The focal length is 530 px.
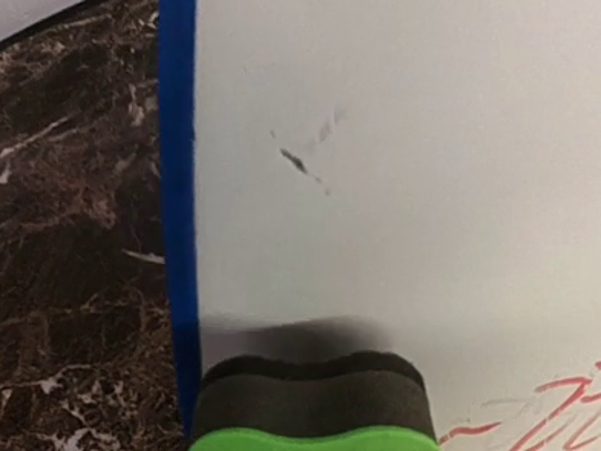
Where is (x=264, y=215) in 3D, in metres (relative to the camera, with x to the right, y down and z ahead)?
(-0.006, -0.002, 0.082)

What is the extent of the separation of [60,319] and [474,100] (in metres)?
0.203

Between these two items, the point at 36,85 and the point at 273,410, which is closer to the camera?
the point at 273,410

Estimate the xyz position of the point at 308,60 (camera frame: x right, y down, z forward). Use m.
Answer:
(0.001, -0.023, 0.072)

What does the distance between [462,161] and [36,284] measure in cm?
20.8

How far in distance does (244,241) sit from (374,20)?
0.040 meters

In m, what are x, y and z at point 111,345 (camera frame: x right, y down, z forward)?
(-0.081, 0.051, 0.211)

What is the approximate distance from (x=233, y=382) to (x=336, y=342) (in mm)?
22

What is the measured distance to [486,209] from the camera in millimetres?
82

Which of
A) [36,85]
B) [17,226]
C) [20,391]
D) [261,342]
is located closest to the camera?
[261,342]

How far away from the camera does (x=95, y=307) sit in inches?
8.58

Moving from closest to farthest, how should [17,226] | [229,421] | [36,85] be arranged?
[229,421] → [17,226] → [36,85]

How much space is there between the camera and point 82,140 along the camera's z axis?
0.253m

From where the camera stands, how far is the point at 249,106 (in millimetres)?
75

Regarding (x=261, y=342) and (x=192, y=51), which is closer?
(x=192, y=51)

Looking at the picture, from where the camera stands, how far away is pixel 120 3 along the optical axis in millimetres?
295

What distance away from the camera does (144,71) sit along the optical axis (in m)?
0.272

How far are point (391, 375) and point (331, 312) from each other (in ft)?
0.054

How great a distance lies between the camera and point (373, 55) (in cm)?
7.2

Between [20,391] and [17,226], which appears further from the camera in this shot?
[17,226]

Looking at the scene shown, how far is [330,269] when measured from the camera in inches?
3.41

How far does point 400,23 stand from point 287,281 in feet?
0.147

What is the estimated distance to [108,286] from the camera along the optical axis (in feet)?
0.728
